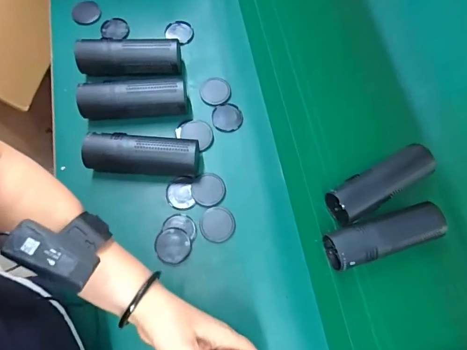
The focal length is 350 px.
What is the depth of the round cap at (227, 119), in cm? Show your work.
Edge pixels: (211, 118), (243, 118)
True span ≈ 5.2 cm
Span in the image = 243 - 211 = 32 px
Distance = focal length * true span / span in the image = 350 * 5.2 / 32 = 56.9 cm
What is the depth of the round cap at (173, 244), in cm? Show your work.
Edge pixels: (154, 246), (191, 246)
True span ≈ 5.3 cm
Span in the image = 191 - 154 = 37 px
Distance = focal length * true span / span in the image = 350 * 5.3 / 37 = 50.1 cm
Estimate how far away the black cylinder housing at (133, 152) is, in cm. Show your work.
Edge pixels: (81, 150), (199, 157)
True span ≈ 17.6 cm
Span in the image = sqrt((199 - 81)^2 + (157 - 150)^2) = 118 px
Distance = focal length * true span / span in the image = 350 * 17.6 / 118 = 52.2 cm
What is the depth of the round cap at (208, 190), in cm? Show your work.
Edge pixels: (191, 190), (225, 190)
True span ≈ 5.3 cm
Span in the image = 225 - 191 = 34 px
Distance = focal length * true span / span in the image = 350 * 5.3 / 34 = 54.6 cm
